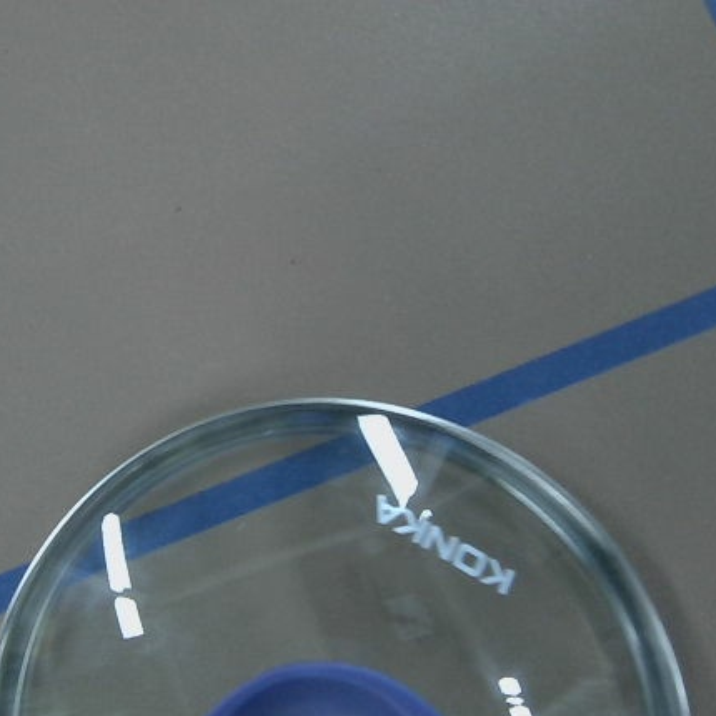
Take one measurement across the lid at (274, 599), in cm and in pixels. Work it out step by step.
Physical span ≈ 16.6 cm
Opposite edges: (14, 599), (646, 599)
Span in pixels = 646 - 14 = 632 px
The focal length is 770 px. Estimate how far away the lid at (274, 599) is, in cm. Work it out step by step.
Depth = focal length · physical span / span in pixels = 770 · 16.6 / 632 = 20.2 cm
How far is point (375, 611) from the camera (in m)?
0.20
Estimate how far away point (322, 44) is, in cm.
22.4
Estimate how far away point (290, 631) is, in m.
0.21
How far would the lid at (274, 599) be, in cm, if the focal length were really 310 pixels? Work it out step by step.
Depth = focal length · physical span / span in pixels = 310 · 16.6 / 632 = 8.1 cm
